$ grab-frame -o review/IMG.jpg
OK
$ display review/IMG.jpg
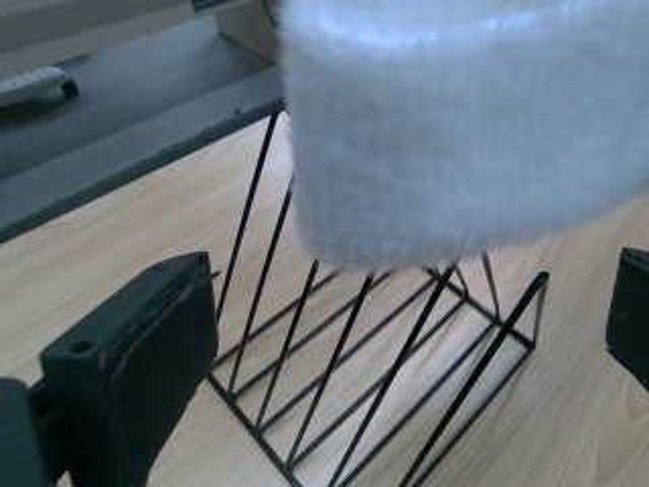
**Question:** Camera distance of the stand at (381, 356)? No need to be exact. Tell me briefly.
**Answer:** About 33 cm from the camera.

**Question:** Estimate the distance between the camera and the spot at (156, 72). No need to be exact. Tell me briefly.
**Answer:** 179 cm.

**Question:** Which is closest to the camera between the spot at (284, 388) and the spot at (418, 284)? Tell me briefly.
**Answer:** Looks like the spot at (284, 388).

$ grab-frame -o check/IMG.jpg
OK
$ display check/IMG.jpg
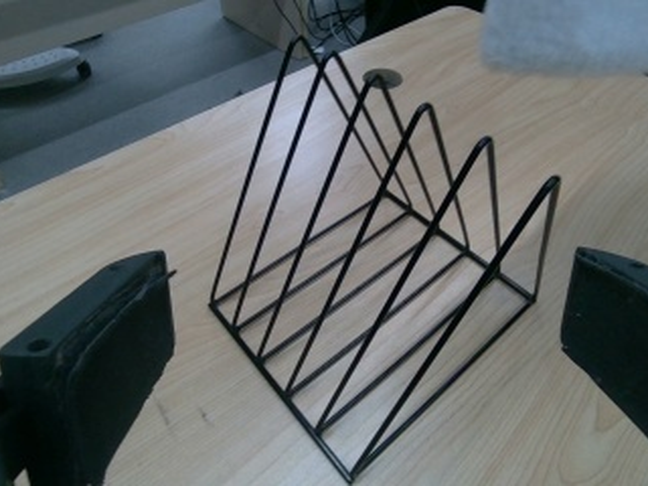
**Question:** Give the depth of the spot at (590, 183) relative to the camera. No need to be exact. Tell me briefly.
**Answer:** Looks like 42 cm.

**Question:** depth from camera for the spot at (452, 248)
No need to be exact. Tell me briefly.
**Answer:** Approximately 37 cm.

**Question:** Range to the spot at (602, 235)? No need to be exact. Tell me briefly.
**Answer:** Depth: 38 cm.

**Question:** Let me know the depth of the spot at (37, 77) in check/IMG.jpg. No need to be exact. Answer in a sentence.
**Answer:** The camera is 153 cm from the spot at (37, 77) in check/IMG.jpg.

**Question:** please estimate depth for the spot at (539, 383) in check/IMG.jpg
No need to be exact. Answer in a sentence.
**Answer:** It's about 29 cm away.

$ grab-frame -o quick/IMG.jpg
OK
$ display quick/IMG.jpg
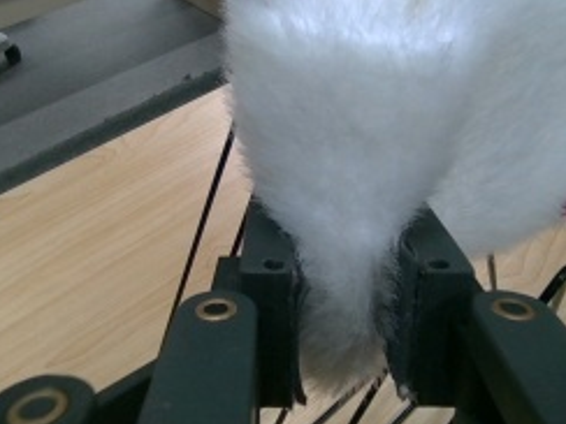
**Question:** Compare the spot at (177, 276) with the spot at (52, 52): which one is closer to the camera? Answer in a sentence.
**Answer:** I'd say the spot at (177, 276).

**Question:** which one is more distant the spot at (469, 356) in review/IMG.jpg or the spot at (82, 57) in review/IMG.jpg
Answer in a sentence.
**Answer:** I think the spot at (82, 57) in review/IMG.jpg.

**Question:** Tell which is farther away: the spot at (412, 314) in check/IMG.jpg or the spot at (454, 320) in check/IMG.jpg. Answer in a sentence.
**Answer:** My answer is the spot at (412, 314) in check/IMG.jpg.

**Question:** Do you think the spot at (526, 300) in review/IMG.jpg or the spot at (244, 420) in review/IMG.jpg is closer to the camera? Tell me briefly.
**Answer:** Should be the spot at (526, 300) in review/IMG.jpg.

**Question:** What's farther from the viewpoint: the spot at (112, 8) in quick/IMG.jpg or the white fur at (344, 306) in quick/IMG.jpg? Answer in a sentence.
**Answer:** The spot at (112, 8) in quick/IMG.jpg, it's more distant.

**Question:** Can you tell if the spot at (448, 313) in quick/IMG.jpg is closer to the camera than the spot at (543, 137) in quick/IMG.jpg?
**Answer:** yes

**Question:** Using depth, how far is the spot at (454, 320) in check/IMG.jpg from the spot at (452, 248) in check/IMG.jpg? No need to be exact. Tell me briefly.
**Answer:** Roughly 18 cm.

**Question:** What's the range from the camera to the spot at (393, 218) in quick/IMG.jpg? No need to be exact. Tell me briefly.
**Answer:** About 9 cm from the camera.

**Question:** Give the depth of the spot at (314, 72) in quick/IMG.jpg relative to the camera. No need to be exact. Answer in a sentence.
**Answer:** The depth is 8 cm.

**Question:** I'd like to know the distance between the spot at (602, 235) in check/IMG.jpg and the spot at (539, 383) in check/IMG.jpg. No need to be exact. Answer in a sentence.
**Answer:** That's roughly 16 cm.

